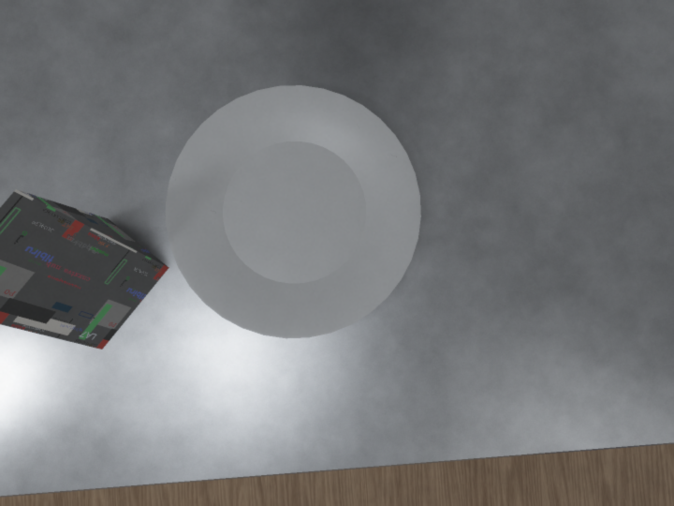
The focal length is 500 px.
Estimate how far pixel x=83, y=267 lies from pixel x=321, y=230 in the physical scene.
About 22.1cm
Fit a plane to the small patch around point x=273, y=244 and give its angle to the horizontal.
About 0 deg
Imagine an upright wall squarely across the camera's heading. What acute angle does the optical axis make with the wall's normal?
About 86 deg
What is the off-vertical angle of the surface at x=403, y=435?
About 90 deg
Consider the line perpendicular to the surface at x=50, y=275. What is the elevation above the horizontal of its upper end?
About 28 deg
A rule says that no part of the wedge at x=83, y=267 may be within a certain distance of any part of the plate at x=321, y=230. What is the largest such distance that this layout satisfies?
About 1.7cm
